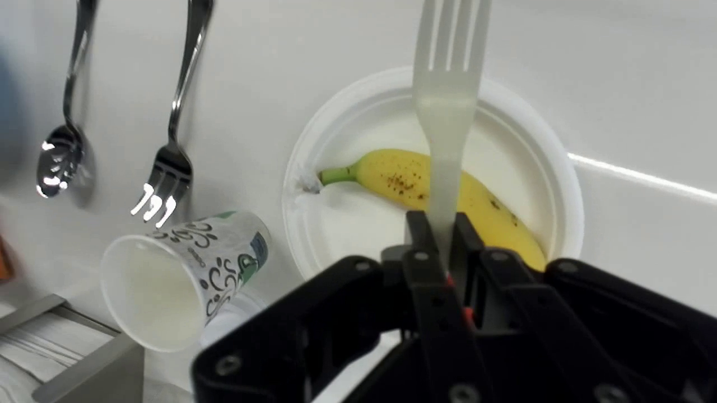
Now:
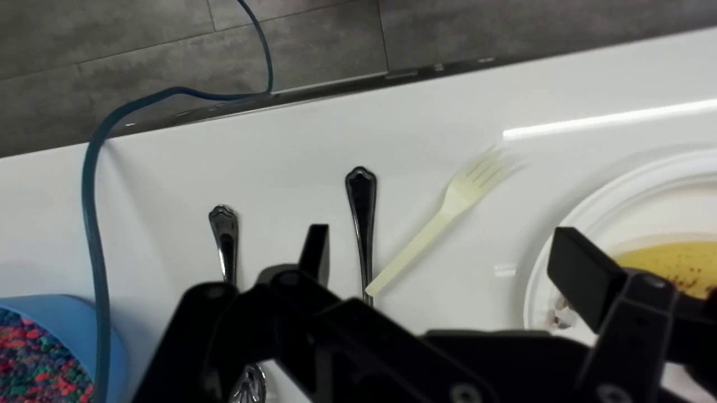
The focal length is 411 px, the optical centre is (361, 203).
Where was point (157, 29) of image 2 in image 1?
out of view
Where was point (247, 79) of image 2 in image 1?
out of view
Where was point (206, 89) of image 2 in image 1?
out of view
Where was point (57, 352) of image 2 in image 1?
out of view
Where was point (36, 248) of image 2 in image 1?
out of view
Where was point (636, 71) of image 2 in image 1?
out of view
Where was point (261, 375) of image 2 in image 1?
[84, 150]
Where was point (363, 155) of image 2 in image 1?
out of view
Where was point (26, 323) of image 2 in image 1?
out of view
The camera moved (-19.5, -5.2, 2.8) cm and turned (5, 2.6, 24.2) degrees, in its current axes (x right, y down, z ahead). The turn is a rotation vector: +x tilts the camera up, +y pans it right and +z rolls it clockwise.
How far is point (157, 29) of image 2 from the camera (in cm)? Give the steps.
Match in image 1: out of view, so can't triangulate
Estimated depth ≈ 120.5 cm
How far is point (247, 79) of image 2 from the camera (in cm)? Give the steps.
Match in image 1: out of view, so can't triangulate
Estimated depth ≈ 120.6 cm
